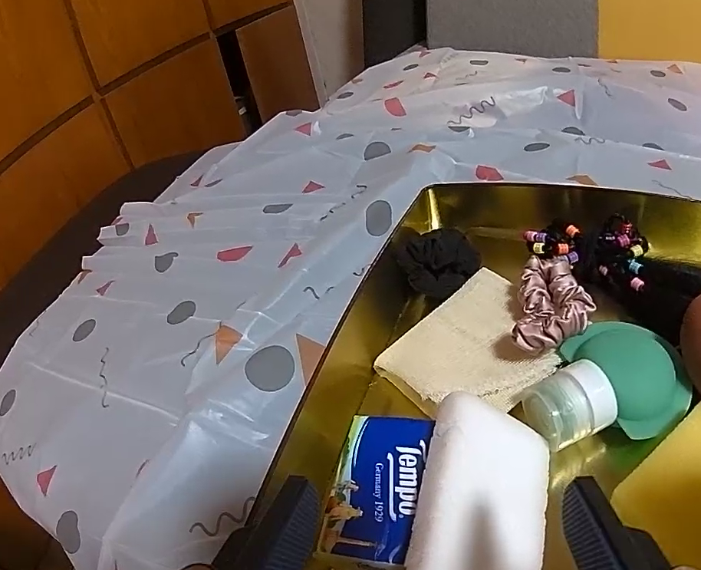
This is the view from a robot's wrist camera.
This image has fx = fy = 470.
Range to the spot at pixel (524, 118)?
Maybe 54.6 cm.

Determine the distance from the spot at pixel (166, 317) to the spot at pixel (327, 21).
128.3 cm

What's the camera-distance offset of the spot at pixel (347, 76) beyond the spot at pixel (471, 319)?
118.5 cm behind.

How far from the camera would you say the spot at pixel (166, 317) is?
I'd say 39.9 cm.

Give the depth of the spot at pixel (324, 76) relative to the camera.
It's about 148.5 cm away.

